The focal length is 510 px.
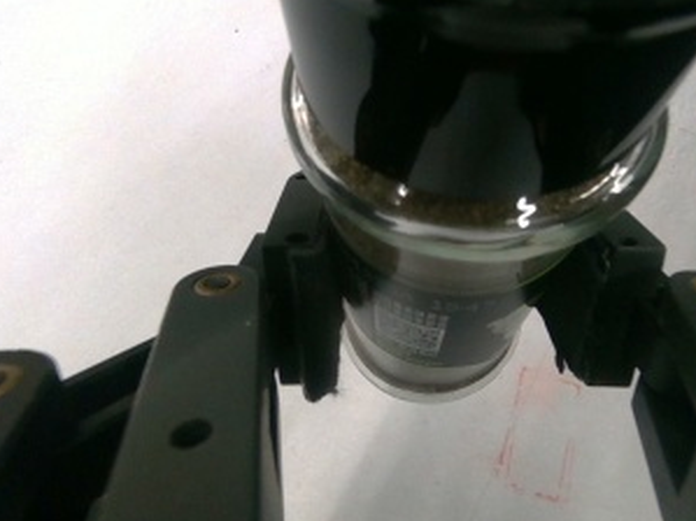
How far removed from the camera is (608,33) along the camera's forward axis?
0.140ft

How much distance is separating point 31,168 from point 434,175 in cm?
22.9

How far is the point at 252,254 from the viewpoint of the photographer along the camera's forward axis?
0.313 feet

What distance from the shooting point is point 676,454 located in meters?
0.067

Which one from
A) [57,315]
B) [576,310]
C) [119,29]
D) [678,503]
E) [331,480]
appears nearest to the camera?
[678,503]

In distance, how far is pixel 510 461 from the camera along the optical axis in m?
0.177

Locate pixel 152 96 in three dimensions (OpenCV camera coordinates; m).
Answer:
(-0.092, -0.078, 0.250)

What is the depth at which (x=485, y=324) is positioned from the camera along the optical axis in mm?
92

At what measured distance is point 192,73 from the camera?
0.255 metres

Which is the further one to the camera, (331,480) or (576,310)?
(331,480)

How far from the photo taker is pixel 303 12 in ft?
0.177

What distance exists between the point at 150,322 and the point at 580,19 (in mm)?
193

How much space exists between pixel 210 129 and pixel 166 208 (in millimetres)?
44

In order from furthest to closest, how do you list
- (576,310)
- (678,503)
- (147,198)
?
(147,198) → (576,310) → (678,503)

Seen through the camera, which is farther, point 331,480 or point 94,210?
point 94,210

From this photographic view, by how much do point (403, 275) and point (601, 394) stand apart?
14.6 centimetres

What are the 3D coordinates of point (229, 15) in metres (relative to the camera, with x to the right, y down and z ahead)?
(-0.061, -0.129, 0.271)

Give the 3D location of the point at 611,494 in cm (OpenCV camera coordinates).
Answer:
(9.4, 8.4, 17.1)

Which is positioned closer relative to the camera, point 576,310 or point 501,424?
point 576,310

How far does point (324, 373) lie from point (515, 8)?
0.069 m

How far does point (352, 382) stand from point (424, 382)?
0.073 metres

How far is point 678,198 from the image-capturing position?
22.0cm

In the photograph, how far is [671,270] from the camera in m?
0.206
